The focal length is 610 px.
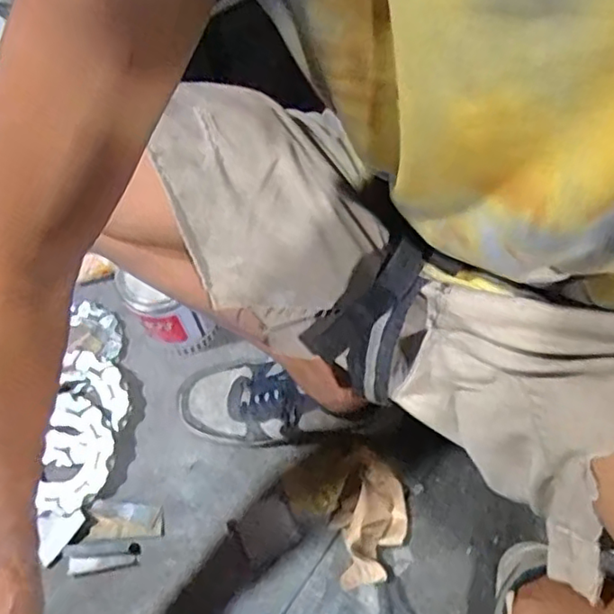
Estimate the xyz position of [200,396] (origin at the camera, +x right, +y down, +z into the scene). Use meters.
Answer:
(-0.127, 0.107, 0.726)

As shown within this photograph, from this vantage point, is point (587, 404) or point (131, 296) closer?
point (587, 404)

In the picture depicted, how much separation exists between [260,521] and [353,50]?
561 mm

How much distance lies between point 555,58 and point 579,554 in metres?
0.336

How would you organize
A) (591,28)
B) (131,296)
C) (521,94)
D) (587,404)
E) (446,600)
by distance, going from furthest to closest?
(131,296)
(446,600)
(587,404)
(521,94)
(591,28)

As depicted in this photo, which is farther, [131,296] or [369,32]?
[131,296]

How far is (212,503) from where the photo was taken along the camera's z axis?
0.712 meters

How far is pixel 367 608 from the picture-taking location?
0.631 m

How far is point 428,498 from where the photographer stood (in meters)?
0.686

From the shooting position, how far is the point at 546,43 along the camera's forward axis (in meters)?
0.226

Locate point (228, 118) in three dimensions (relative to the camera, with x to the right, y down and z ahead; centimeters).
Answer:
(-6.4, -15.3, 49.2)

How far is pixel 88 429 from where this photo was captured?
0.722 m

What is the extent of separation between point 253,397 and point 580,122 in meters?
0.524

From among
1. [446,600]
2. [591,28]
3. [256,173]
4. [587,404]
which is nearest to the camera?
[591,28]

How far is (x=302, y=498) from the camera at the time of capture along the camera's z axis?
70.2 cm

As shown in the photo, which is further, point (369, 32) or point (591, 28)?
point (369, 32)

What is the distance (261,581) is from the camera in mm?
665

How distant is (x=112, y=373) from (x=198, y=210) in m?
0.345

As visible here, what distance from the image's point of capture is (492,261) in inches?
13.56

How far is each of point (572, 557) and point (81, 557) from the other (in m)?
0.509

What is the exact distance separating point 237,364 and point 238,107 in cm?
35.1

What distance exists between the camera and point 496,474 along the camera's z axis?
0.492 m

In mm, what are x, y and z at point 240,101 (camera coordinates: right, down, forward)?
(-54, -168, 497)
